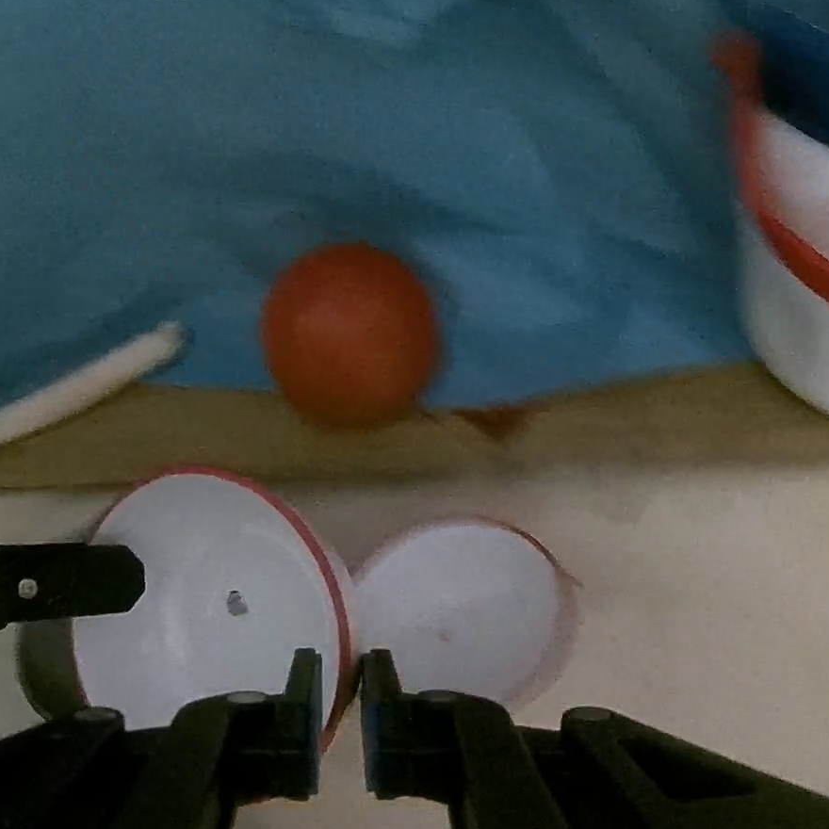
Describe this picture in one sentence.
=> A dark gripper hovers over white containers with red rims on a pale surface, with a round orange-red object and blue fabric beyond them.
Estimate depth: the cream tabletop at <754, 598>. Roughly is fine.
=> The cream tabletop at <754, 598> sits about 23cm away.
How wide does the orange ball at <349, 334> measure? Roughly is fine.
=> 7cm
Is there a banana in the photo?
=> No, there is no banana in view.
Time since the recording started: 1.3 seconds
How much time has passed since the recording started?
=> 1.3 seconds have passed since the recording started.
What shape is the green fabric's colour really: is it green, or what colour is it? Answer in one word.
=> Blue
